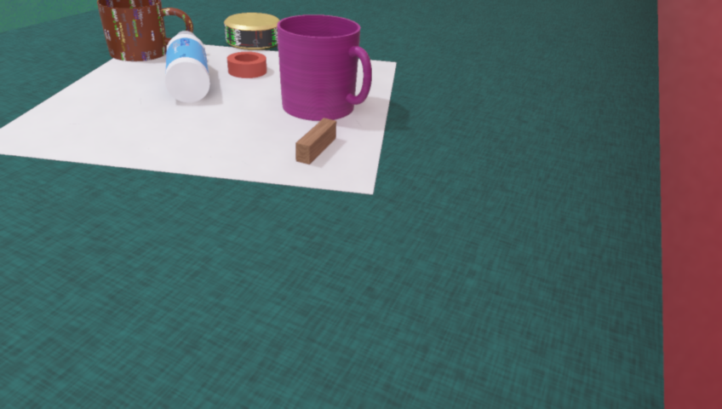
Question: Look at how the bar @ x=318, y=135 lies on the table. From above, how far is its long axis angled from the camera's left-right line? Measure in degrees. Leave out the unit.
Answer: 68

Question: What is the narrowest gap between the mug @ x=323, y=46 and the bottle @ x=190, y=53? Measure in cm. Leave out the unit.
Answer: 8.2

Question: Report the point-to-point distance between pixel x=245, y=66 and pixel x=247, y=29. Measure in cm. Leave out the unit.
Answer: 11.4

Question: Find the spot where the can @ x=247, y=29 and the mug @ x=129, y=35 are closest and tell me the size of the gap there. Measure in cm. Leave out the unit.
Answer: 5.6

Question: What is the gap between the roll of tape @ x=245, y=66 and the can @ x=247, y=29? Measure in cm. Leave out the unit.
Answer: 6.1

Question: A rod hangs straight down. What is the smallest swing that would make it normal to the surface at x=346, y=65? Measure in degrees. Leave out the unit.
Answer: 89

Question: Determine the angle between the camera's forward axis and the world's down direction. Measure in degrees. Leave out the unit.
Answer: 56

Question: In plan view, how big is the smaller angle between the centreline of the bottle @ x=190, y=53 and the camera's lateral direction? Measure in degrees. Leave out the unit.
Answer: 74

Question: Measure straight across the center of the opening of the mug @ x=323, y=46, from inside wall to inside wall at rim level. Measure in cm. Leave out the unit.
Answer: 8.6

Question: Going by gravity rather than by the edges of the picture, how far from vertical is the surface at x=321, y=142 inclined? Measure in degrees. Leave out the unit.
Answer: 1

